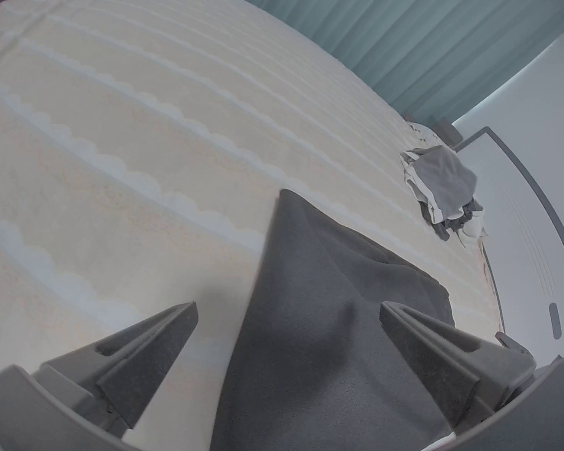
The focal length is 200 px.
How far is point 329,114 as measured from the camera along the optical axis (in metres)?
0.333

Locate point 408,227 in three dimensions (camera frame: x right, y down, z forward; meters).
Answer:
(0.218, 0.006, 0.303)

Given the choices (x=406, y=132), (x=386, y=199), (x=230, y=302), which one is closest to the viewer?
(x=230, y=302)

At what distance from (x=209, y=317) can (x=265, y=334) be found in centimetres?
3.4

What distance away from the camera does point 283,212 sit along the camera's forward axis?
0.518 feet

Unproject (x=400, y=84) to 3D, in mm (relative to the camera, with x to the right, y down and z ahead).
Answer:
(878, -1031, 1108)

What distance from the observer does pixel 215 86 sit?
7.70 inches

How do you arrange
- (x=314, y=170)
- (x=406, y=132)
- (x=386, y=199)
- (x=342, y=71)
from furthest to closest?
(x=406, y=132) > (x=342, y=71) > (x=386, y=199) > (x=314, y=170)

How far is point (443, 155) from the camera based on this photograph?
0.384 metres

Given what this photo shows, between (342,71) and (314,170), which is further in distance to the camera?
(342,71)

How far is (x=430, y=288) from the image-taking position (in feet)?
0.683

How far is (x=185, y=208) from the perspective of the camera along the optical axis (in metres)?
0.126

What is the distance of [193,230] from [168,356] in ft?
0.252

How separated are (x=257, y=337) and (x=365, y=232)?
170mm

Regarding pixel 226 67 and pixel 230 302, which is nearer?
pixel 230 302

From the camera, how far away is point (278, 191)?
17.7cm

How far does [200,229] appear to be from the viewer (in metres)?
0.126

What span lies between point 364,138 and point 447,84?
4.911 ft

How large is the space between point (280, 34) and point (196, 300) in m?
0.808

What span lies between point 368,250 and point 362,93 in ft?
2.505

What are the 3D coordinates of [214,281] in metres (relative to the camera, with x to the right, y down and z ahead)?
(-0.042, 0.035, 0.117)

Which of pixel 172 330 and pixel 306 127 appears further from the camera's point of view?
pixel 306 127

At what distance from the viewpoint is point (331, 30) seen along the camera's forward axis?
92.3 cm
